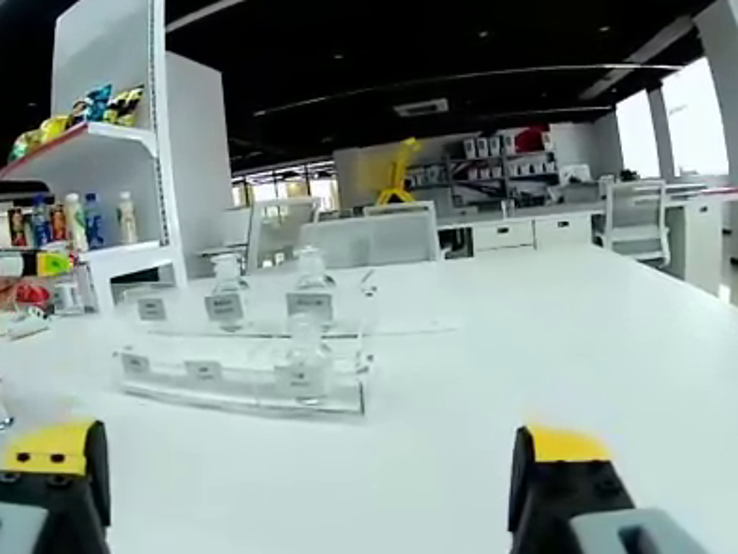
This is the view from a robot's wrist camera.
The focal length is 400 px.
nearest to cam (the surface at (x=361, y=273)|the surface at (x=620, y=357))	The surface at (x=620, y=357)
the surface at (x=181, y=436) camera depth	13 inches
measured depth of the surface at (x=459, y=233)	104 inches
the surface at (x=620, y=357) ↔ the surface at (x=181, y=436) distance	19 inches
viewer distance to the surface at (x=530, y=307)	25 inches
